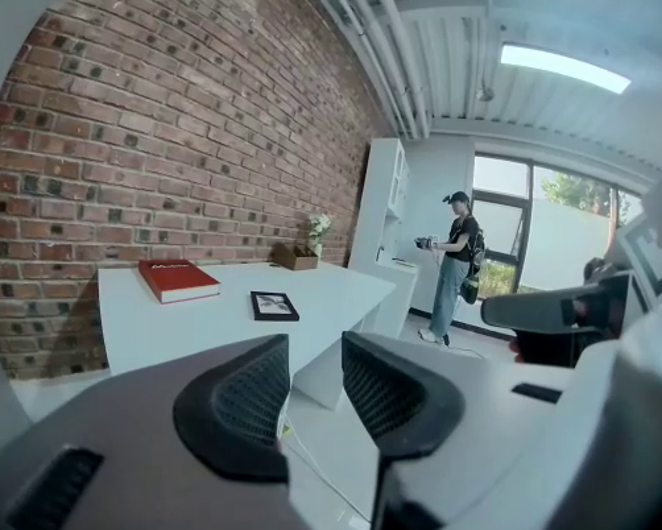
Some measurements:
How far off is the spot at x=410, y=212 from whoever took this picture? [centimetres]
266.5 cm or so.
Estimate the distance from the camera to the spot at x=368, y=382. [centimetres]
Somewhere near 8.4 cm.
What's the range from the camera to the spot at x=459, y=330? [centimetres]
Roughly 251.7 cm from the viewpoint.
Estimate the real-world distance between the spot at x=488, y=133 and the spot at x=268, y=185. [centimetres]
About 308.1 cm apart.
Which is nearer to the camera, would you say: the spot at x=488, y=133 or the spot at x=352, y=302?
Closer: the spot at x=352, y=302
